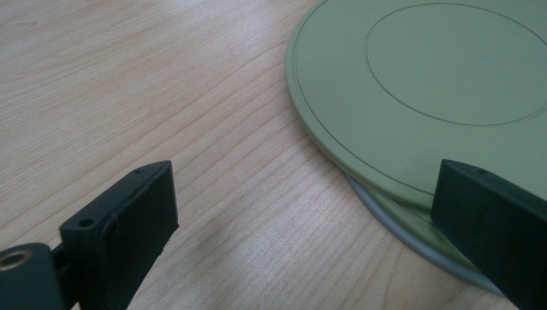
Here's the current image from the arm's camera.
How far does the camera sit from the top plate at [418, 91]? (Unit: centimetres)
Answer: Roughly 11.1 centimetres.
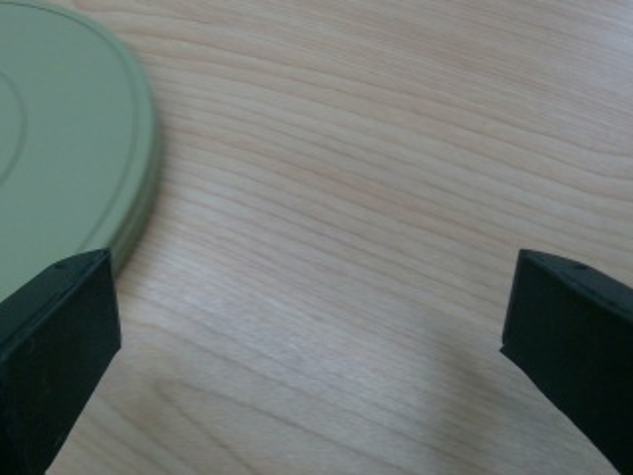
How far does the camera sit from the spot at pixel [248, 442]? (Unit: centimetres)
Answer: Roughly 10.1 centimetres.
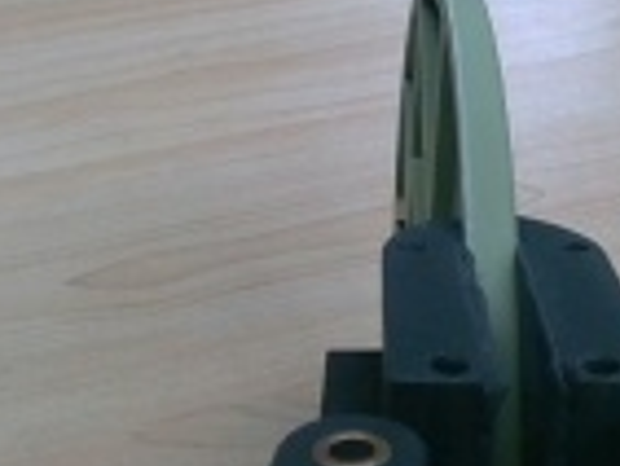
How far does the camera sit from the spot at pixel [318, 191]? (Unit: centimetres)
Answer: Roughly 31.7 centimetres.
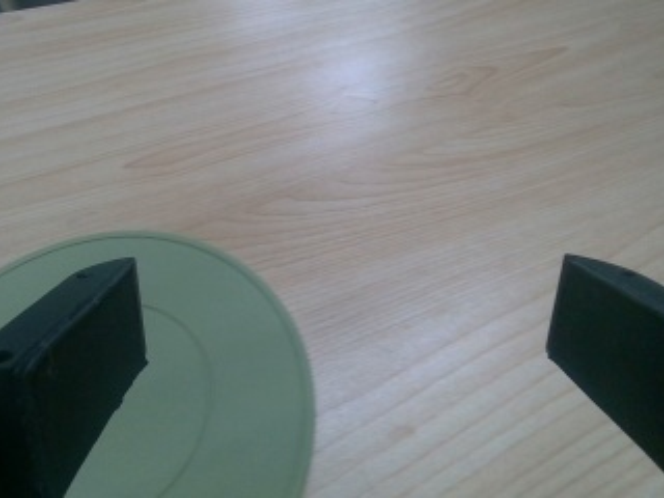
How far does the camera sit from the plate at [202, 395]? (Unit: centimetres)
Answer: Roughly 16.5 centimetres.
